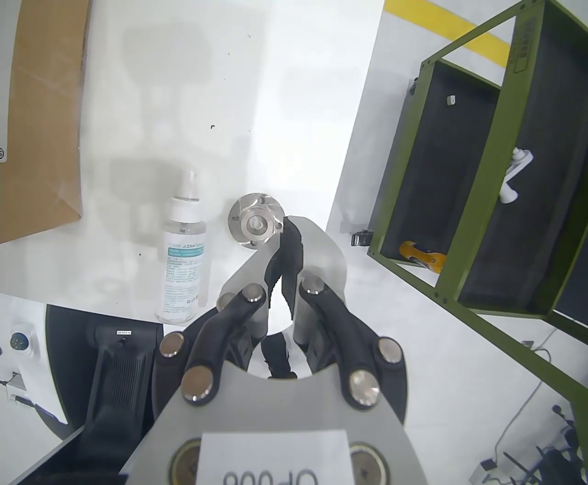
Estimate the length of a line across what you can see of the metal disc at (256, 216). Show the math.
True size ≈ 5.4 cm
Endpoints: (232, 235), (277, 202)
Size in pixels = √((277 − 232)² + (235 − 202)²) = 56 px
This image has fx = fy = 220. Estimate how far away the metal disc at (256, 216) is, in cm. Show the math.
Depth = focal length × true size / size in pixels = 220 × 5.4 / 56 = 21.2 cm
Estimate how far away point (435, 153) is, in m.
0.699
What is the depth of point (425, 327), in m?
1.061
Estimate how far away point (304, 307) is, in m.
0.084
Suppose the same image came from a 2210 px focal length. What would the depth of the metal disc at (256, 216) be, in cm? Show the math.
Depth = focal length × true size / size in pixels = 2210 × 5.4 / 56 = 213.1 cm
